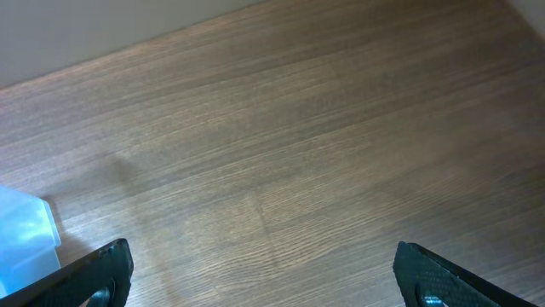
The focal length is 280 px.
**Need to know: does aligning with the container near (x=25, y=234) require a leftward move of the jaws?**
Yes.

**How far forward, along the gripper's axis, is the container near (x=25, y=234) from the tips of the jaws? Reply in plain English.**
In the pointing direction, the distance still to close between the jaws and the container near (x=25, y=234) is 16.8 cm.

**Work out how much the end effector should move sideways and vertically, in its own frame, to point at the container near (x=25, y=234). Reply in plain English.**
Aligning the claw with the container near (x=25, y=234) in gripper coordinates takes 27.6 cm to the left and 14.1 cm down.

